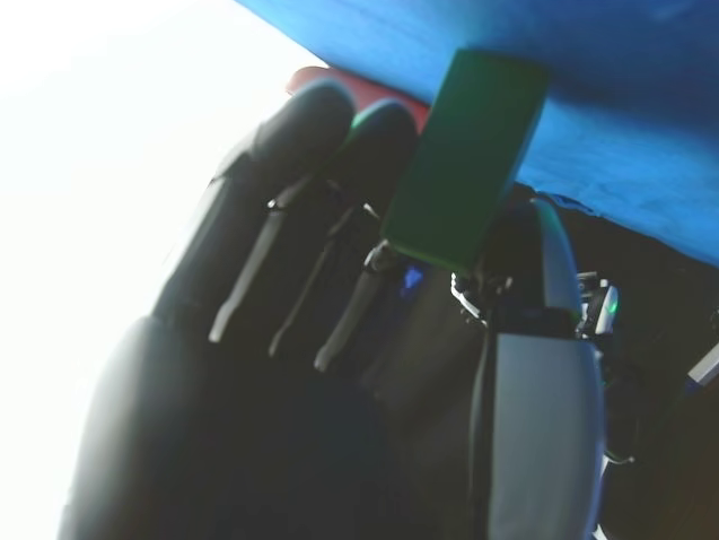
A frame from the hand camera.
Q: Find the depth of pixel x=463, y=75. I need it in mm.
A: 122mm
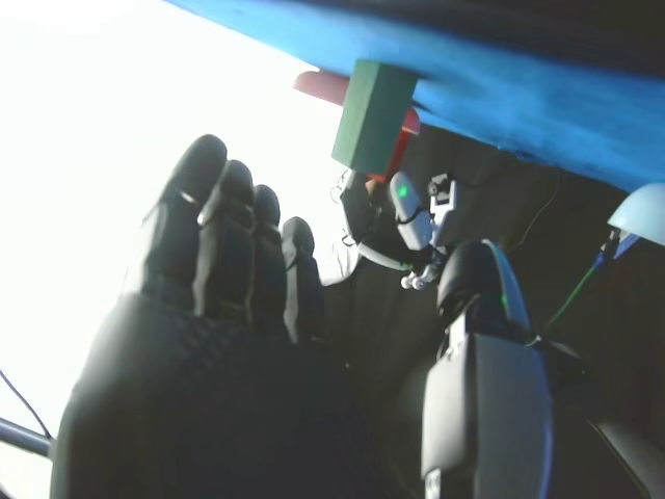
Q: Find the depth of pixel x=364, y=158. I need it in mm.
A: 215mm
